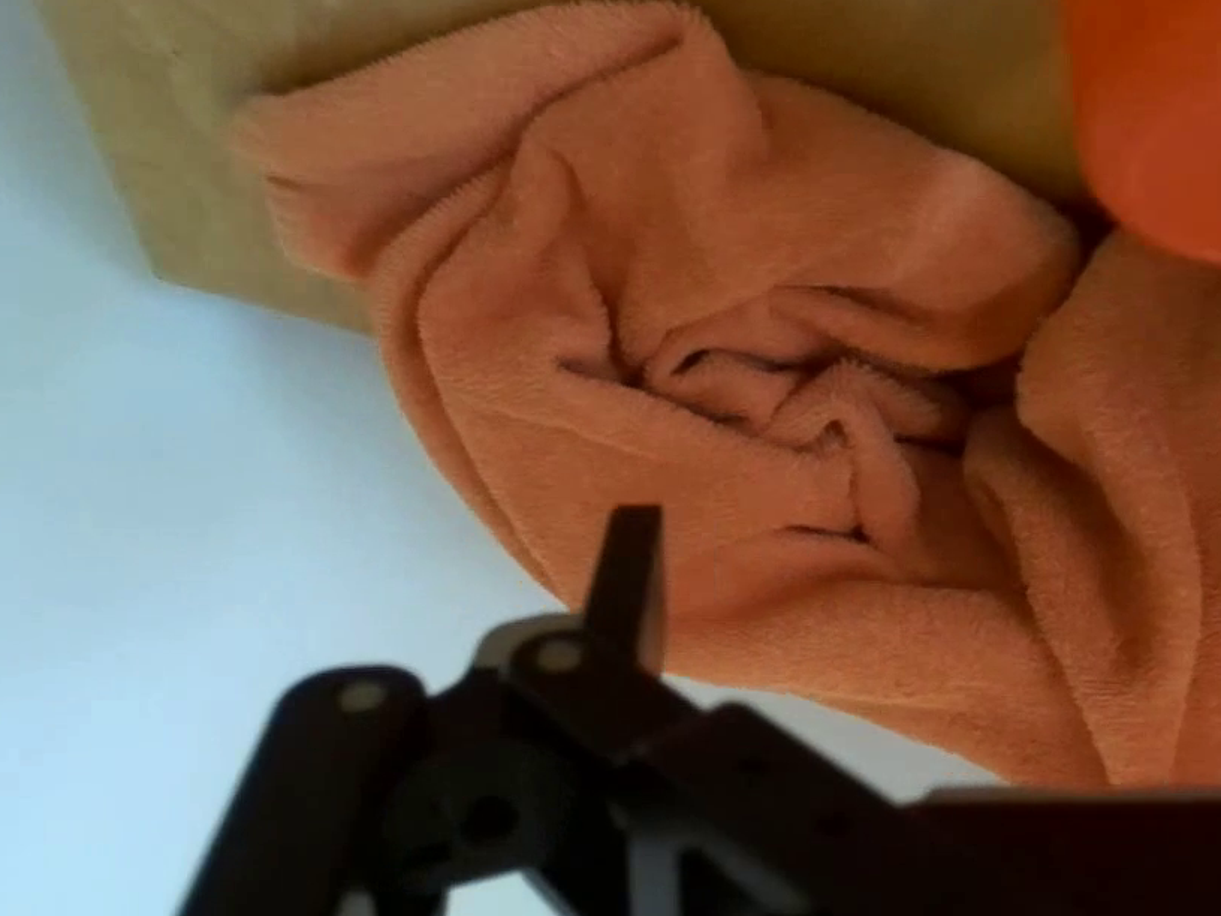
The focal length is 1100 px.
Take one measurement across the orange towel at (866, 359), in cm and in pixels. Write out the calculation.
Actual size ≈ 16.5 cm
Edge pixels: (722, 683), (958, 154)
Apparent size = √((958 - 722)² + (683 - 154)²) = 579 px
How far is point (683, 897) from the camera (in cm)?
10.0
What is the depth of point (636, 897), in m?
0.098
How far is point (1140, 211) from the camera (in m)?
0.150
